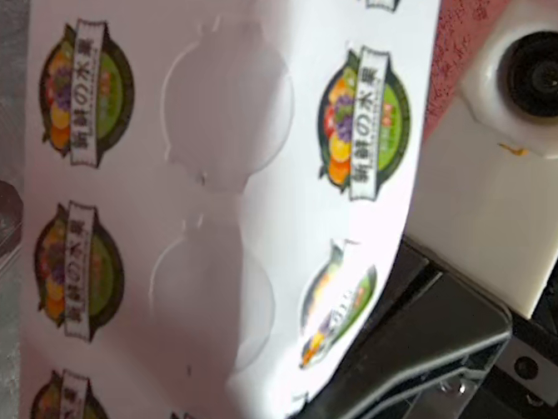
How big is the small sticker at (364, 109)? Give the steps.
Real size ≈ 2.2 cm
Endpoints: (364, 47), (364, 199)
Size in pixels = 199 − 47 = 152 px
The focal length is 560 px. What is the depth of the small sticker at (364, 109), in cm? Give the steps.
Depth = focal length × real size / size in pixels = 560 × 2.2 / 152 = 8.1 cm
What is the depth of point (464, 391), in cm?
14.2
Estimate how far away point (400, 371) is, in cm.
11.9
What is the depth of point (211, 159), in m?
0.081
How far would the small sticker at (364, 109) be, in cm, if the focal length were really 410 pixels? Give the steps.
Depth = focal length × real size / size in pixels = 410 × 2.2 / 152 = 5.9 cm
